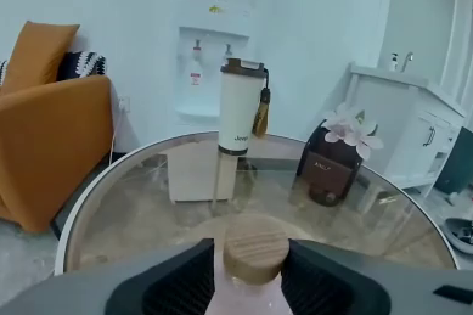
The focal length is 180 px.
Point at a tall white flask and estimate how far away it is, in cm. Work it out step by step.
Location: (240, 116)
Edge pixels: (242, 155), (244, 61)
Span in pixels = sqrt((244 - 242)^2 + (155 - 61)^2) = 94 px
Actual span ≈ 19.0 cm
Distance = focal length * actual span / span in pixels = 180 * 19.0 / 94 = 36.4 cm
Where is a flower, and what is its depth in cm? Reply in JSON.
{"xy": [350, 134], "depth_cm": 27.4}
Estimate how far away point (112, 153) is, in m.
0.939
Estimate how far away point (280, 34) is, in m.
0.893
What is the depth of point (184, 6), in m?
0.499
